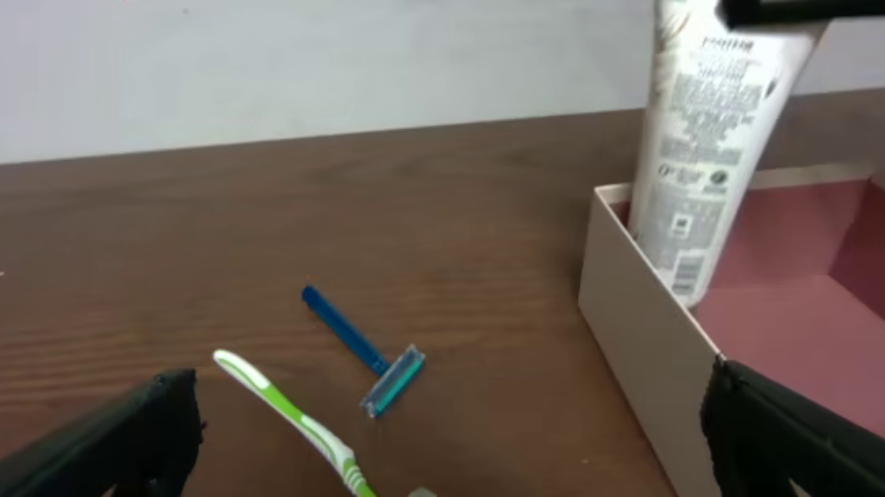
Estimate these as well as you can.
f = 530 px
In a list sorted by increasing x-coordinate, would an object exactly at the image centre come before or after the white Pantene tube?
Before.
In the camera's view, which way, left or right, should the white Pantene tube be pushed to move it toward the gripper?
Left.
